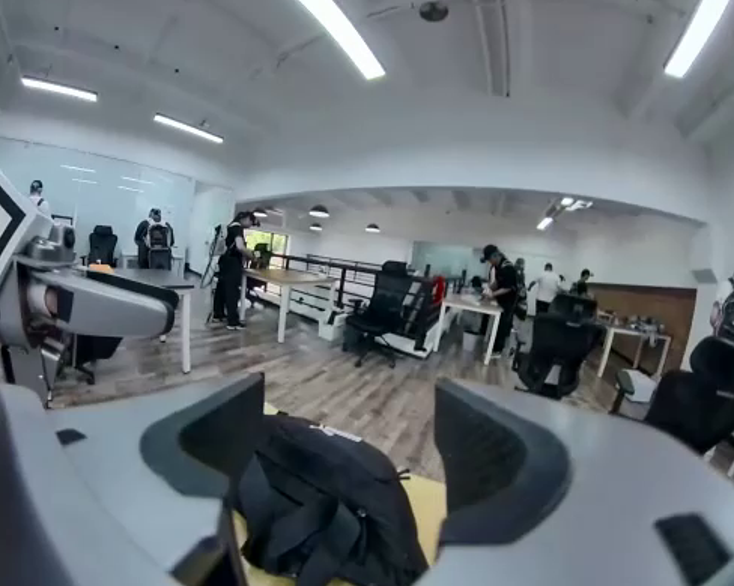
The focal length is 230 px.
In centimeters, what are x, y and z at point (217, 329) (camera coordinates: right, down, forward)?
(-191.8, 52.1, 257.7)

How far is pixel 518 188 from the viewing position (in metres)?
2.22

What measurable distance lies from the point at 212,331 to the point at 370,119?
3.86 metres

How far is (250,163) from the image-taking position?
172.26 inches

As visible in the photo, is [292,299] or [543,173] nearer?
[543,173]

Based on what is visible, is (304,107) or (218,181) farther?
(218,181)

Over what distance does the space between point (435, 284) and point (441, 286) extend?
21.3 centimetres

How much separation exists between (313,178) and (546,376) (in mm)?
4084

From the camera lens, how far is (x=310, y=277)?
316.0 cm

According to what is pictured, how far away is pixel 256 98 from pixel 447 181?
357.0cm

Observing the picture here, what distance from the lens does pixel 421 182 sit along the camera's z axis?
2.73 m

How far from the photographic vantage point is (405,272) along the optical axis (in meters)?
2.79

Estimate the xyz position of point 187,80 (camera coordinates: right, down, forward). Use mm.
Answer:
(-2912, -3431, 2056)

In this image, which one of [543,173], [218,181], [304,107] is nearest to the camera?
[543,173]

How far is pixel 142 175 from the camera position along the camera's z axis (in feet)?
9.61

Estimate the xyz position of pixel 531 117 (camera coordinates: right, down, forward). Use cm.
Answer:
(211.4, -208.1, 199.9)

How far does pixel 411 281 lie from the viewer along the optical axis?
8.927 ft

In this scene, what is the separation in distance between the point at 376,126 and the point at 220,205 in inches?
160.81

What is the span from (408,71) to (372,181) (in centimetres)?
164.7

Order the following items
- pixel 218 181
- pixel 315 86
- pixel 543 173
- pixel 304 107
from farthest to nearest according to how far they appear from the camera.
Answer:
pixel 218 181 → pixel 304 107 → pixel 315 86 → pixel 543 173

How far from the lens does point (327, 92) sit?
277.5cm

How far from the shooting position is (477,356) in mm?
3160
